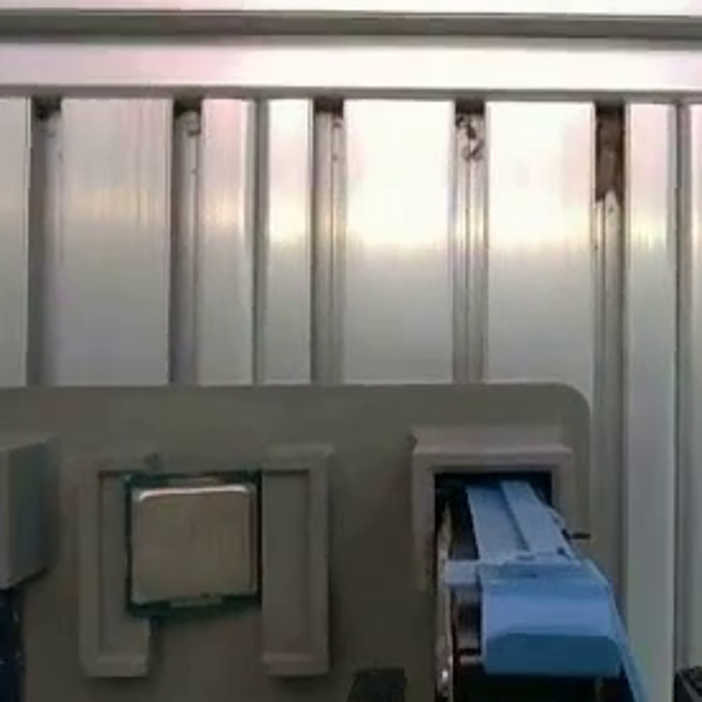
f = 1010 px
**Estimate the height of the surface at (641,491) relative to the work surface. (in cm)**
about 0.0 centimetres

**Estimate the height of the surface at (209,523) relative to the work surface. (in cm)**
about 1.8 centimetres

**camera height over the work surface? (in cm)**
about 28.5 centimetres

